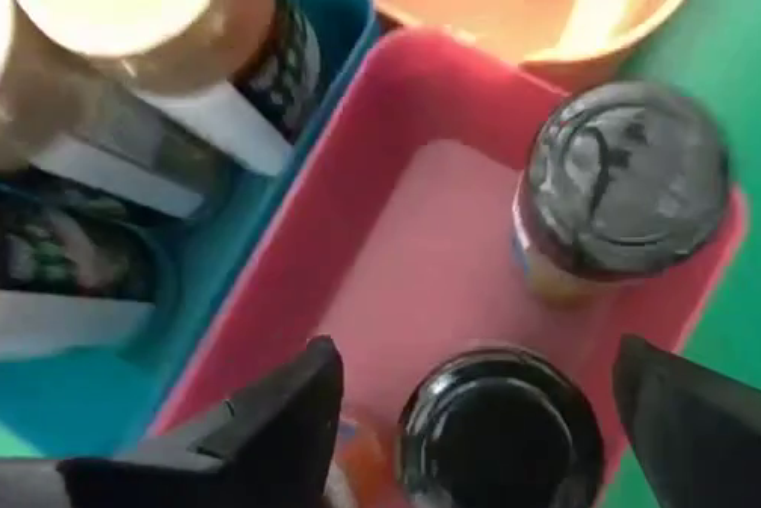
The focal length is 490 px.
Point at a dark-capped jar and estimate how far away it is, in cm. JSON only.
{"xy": [502, 445], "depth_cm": 9.8}
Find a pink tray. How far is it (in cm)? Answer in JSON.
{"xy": [414, 212], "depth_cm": 21.7}
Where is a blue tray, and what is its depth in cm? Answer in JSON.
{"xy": [322, 91], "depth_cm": 17.8}
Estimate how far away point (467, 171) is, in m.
0.215
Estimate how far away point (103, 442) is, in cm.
17.0
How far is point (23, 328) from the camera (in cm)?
15.2
